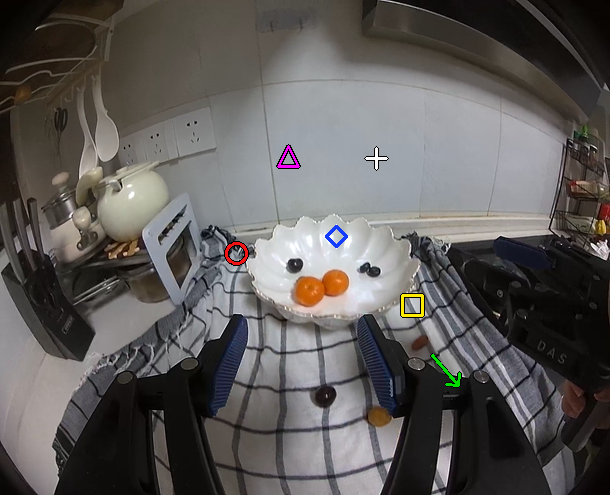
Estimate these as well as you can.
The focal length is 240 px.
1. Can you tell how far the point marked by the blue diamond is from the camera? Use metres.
The depth is 0.490 m.
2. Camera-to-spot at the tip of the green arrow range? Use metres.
I'd estimate 0.063 m.
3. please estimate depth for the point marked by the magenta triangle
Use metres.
Roughly 0.437 m.
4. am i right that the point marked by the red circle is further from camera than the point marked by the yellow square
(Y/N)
Y
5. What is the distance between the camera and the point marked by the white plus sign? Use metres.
0.442 m, roughly.
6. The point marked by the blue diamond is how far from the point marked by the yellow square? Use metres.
It comes to 0.216 m.
